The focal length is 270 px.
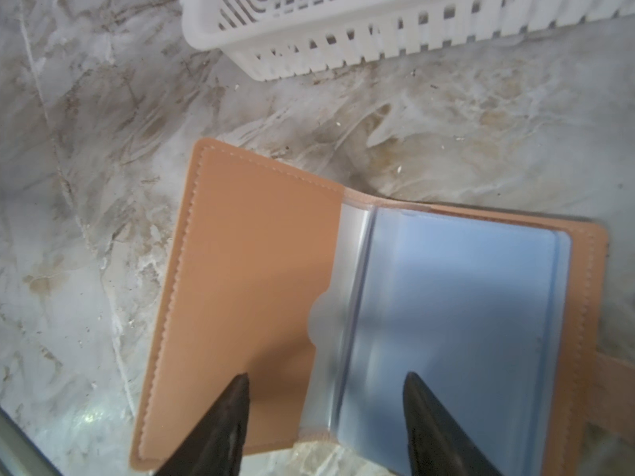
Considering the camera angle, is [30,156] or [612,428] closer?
[612,428]

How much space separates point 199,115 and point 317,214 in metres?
0.124

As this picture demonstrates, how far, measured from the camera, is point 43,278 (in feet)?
0.742

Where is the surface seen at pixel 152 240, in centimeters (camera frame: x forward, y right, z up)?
(18.2, -10.9, -0.1)

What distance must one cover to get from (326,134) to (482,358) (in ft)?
0.382

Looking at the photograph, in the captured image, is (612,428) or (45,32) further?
(45,32)

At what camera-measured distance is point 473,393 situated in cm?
9.6

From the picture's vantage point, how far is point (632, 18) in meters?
0.096

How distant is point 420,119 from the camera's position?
4.81 inches

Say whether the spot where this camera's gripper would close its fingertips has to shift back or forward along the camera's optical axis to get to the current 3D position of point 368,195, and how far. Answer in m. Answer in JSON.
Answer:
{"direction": "forward", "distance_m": 0.032}

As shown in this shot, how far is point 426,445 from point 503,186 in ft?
0.304

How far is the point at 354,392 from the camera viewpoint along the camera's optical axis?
113 mm

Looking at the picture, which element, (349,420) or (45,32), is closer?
(349,420)

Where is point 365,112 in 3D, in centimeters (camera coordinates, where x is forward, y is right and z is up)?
(13.3, 2.4, 5.9)

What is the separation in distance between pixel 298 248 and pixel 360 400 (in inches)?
2.58

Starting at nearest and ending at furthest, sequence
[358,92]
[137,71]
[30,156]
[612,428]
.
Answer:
[612,428] < [358,92] < [137,71] < [30,156]

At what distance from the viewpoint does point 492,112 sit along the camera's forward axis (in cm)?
11.1

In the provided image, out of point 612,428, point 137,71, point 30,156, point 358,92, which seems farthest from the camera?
point 30,156

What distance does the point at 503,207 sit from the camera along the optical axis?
10.6 cm

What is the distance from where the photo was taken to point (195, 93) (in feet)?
0.596

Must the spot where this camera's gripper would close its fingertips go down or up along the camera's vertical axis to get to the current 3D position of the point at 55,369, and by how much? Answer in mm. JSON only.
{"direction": "down", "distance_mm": 41}

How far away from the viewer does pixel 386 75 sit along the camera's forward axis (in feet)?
0.430

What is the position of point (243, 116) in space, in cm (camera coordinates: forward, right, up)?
(16.3, -4.4, 6.9)

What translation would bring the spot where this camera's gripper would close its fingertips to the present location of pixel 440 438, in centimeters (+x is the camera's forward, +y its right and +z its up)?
(-3.0, 2.7, 0.4)

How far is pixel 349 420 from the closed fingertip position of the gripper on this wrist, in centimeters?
3.0

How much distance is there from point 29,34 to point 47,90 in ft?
0.289

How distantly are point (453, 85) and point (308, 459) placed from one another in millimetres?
173
